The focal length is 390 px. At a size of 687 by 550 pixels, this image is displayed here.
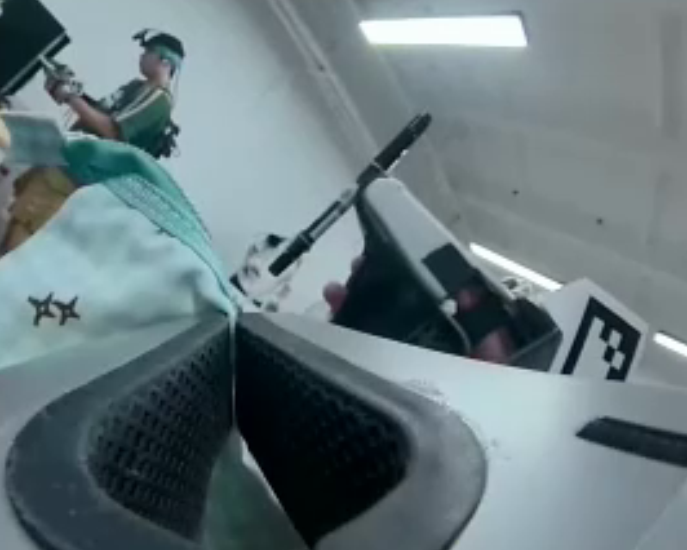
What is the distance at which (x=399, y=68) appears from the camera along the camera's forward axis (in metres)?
4.019

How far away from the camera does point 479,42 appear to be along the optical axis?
2053 millimetres

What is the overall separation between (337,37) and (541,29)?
6.279 ft

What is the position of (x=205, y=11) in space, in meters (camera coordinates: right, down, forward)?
(-1.116, -2.238, 2.698)

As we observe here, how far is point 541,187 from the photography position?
4.387m

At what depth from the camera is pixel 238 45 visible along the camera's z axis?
10.003 ft

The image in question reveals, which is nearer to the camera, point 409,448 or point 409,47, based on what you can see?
point 409,448

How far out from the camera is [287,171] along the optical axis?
160.82 inches

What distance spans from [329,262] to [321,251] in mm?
238

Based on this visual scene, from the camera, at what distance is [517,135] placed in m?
3.859

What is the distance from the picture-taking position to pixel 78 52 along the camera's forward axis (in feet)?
7.329

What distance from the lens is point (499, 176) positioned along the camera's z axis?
475.3 centimetres

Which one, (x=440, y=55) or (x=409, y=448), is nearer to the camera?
(x=409, y=448)

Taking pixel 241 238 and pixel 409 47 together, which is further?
pixel 241 238

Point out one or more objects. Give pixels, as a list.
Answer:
- pen (393,151)
- pouch (65,295)

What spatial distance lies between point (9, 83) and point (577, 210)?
513.1 cm

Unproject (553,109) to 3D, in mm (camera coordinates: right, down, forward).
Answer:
(1918, -1282, 3238)

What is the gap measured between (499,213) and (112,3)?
5.308 metres
